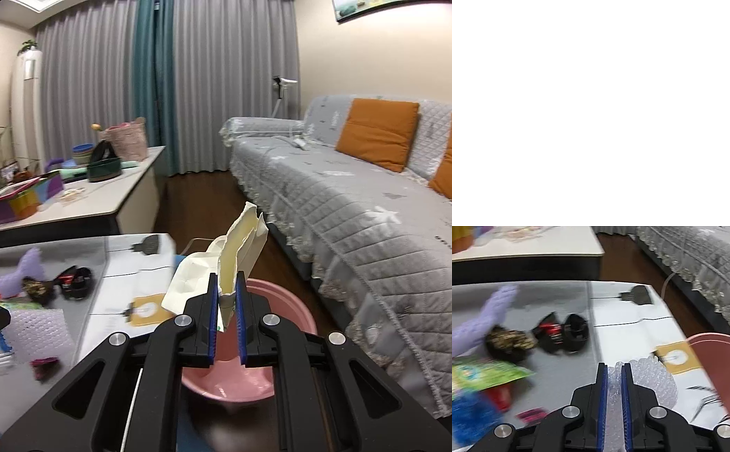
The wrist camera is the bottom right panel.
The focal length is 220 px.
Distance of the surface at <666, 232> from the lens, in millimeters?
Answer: 1114 millimeters
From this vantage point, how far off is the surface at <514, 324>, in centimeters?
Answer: 36.6 centimeters
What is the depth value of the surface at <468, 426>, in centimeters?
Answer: 18.6 centimeters
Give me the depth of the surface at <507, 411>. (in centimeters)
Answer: 24.2 centimeters
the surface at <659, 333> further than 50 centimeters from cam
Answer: no
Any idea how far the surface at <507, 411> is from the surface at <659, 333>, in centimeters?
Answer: 25.5 centimeters
